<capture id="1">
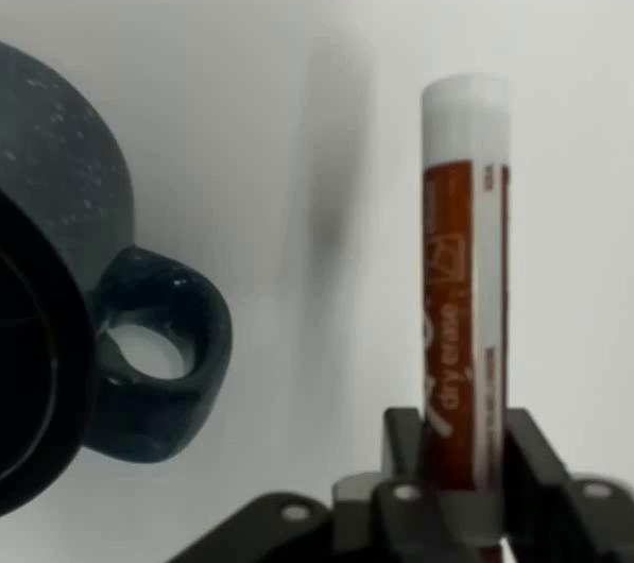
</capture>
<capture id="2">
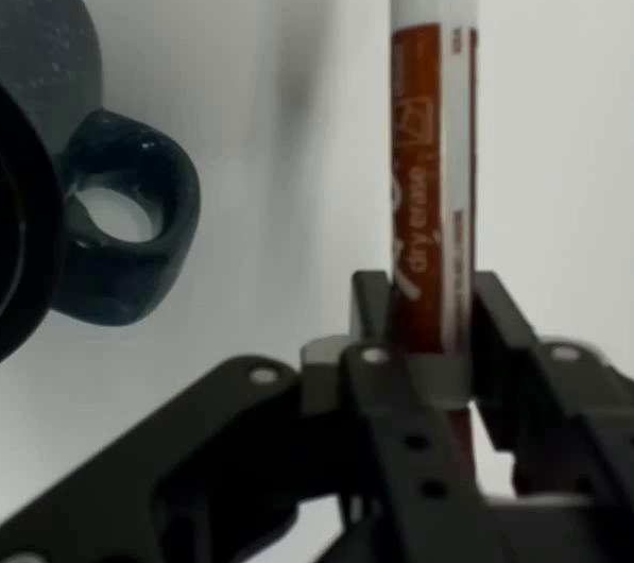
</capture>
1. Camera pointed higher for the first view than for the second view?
yes
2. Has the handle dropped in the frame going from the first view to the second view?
no
